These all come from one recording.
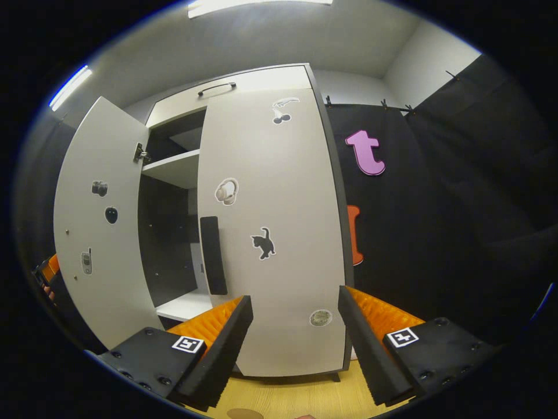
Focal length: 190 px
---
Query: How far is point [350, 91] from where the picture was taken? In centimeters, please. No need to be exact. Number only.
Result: 140
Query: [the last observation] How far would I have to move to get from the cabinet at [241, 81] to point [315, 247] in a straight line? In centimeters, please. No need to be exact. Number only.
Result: 54
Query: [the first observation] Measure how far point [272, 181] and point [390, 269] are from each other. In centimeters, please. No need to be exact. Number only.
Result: 79
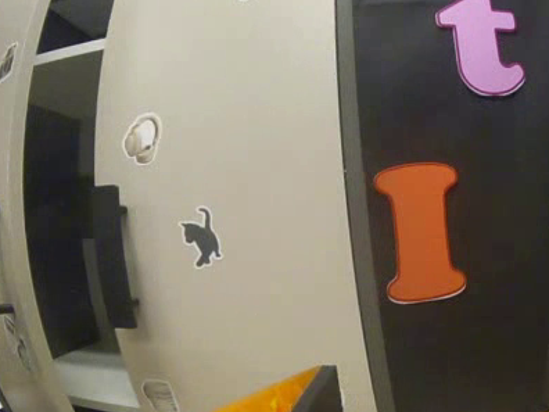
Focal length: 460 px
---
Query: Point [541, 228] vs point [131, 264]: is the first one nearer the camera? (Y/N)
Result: N
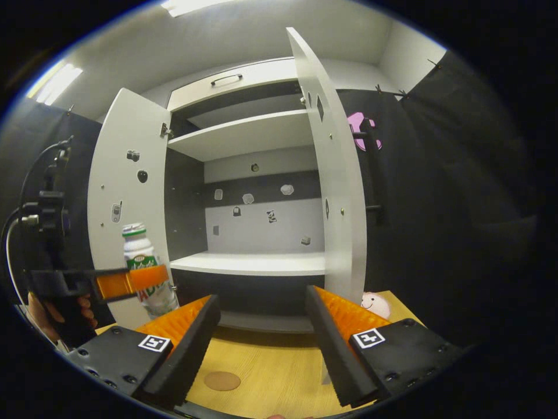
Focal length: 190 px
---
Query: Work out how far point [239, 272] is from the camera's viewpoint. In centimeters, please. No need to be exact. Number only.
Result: 48
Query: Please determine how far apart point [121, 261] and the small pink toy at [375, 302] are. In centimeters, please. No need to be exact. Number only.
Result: 80
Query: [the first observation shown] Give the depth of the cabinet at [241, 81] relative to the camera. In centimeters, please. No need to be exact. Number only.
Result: 41
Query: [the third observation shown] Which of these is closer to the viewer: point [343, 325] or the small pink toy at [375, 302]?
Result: point [343, 325]
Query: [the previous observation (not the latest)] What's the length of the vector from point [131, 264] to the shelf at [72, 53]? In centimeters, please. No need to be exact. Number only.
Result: 30
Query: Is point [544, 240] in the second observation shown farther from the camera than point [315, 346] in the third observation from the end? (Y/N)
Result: Y
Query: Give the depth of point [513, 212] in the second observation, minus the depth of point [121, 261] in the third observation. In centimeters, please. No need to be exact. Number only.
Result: 49
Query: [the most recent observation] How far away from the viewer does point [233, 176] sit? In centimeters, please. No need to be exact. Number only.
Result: 80
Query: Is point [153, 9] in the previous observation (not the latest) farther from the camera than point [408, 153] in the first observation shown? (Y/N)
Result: N
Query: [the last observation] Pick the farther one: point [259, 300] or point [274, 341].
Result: point [259, 300]
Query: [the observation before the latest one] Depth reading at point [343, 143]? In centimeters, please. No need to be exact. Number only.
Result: 39
